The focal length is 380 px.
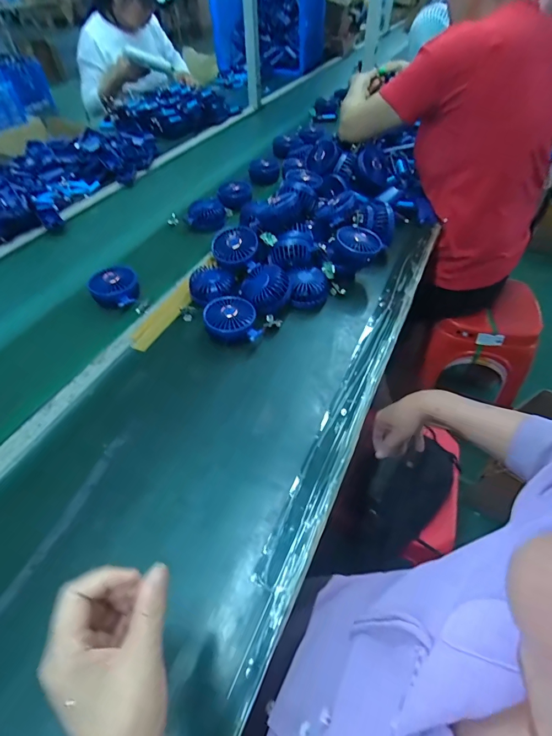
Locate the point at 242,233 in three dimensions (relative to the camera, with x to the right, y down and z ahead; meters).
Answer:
(-0.063, -0.252, 0.723)

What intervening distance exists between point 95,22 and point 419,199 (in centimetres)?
127.0

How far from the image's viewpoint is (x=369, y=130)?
0.991 metres

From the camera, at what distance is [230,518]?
1.535ft

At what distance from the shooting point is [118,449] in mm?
532

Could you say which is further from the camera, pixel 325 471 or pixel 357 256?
pixel 357 256

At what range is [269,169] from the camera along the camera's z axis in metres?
1.002

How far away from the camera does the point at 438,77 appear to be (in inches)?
30.03

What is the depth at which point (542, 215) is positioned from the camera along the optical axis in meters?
1.842

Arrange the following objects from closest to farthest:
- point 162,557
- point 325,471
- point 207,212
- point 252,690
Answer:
point 252,690
point 162,557
point 325,471
point 207,212

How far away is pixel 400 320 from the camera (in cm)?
69.8

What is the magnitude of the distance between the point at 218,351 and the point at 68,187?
2.182 ft

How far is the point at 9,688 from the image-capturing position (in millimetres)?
368

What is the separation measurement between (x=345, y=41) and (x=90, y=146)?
1.522m

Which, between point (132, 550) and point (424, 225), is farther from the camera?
point (424, 225)

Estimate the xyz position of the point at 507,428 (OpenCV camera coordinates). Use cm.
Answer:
(29.1, 7.7, 48.4)

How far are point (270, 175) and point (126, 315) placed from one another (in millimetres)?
571

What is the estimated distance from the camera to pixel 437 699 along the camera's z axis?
0.609ft

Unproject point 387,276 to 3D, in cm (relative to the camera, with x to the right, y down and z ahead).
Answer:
(22.4, -18.4, 77.3)

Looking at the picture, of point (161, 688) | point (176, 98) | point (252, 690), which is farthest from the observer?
point (176, 98)

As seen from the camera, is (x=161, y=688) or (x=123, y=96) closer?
(x=161, y=688)

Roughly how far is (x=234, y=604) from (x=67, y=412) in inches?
13.44

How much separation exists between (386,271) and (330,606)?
601mm
